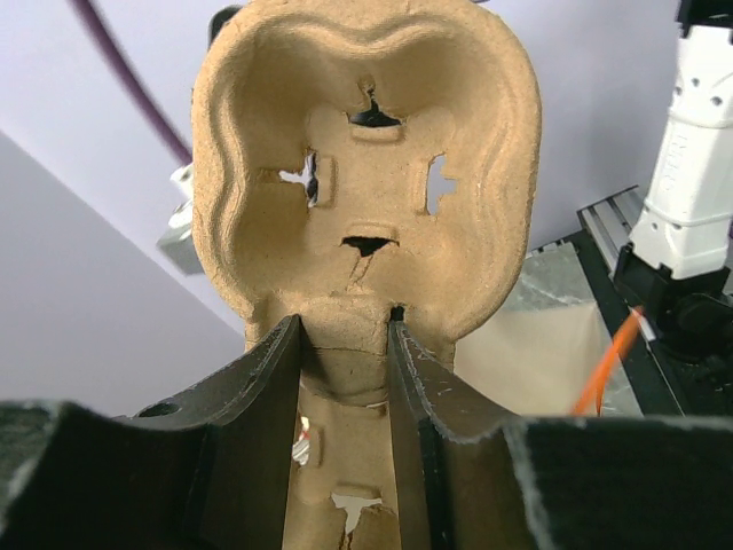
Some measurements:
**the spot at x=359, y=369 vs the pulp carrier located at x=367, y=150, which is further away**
pulp carrier located at x=367, y=150

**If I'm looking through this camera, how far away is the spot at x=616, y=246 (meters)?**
0.636

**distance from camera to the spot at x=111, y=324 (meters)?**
0.748

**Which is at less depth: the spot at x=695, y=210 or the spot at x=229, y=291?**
spot at x=229, y=291

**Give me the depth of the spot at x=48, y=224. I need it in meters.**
0.710

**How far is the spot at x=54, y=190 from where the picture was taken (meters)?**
0.734

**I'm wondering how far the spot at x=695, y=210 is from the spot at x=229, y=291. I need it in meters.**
0.382

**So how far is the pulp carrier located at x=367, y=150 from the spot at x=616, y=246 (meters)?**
0.589

